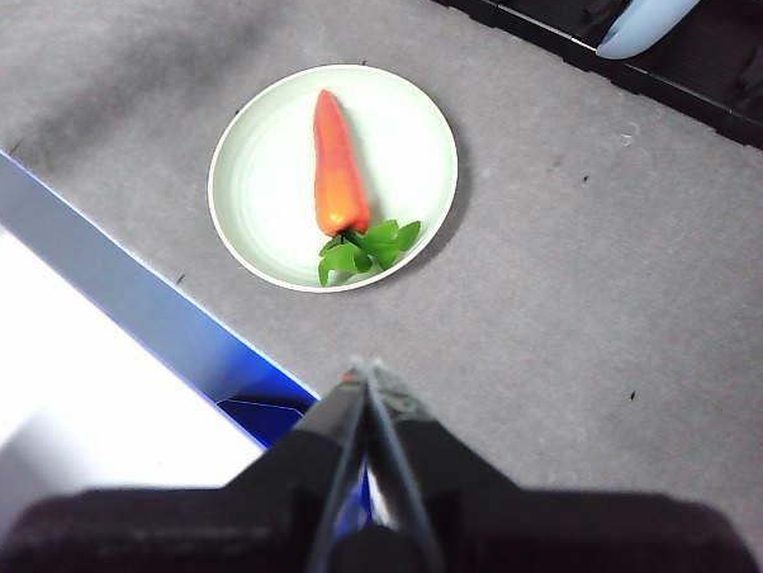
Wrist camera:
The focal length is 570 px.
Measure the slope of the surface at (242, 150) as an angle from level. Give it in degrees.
37°
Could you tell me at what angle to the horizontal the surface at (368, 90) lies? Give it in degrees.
45°
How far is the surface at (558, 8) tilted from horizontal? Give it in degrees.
3°
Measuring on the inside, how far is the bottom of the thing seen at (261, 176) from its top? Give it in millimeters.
24 mm
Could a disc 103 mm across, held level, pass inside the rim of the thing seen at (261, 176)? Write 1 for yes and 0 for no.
1
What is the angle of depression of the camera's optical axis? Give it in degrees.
71°
